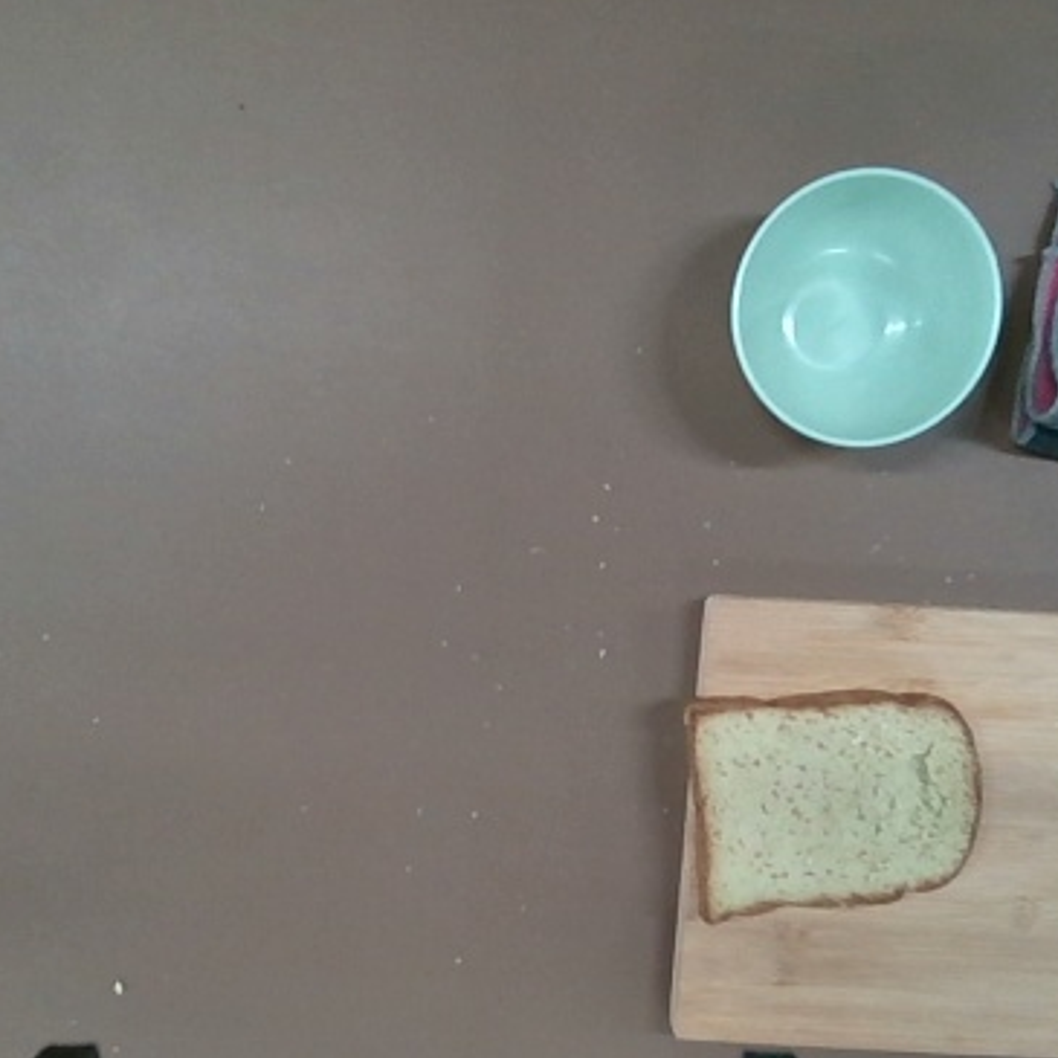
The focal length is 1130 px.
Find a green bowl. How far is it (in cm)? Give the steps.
Pixel: (868, 276)
Edges: (866, 169), (866, 444)
Size in pixels = 444 - 169 = 275 px
Physical size ≈ 11.9 cm
Depth = focal length * physical size / size in pixels = 1130 * 11.9 / 275 = 48.9 cm
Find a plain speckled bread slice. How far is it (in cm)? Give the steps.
Pixel: (836, 798)
Edges: (696, 811), (979, 792)
Size in pixels = sqrt((979 - 696)^2 + (811 - 792)^2) = 284 px
Physical size ≈ 14.0 cm
Depth = focal length * physical size / size in pixels = 1130 * 14.0 / 284 = 55.7 cm
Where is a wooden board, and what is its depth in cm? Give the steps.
Pixel: (1010, 960)
Edges: (1002, 1052), (1025, 615)
Size in pixels = sqrt((1025 - 1002)^2 + (1052 - 615)^2) = 438 px
Physical size ≈ 23.4 cm
Depth = focal length * physical size / size in pixels = 1130 * 23.4 / 438 = 60.4 cm
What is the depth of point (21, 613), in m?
0.580
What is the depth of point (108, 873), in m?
0.602
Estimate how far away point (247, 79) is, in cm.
53.4
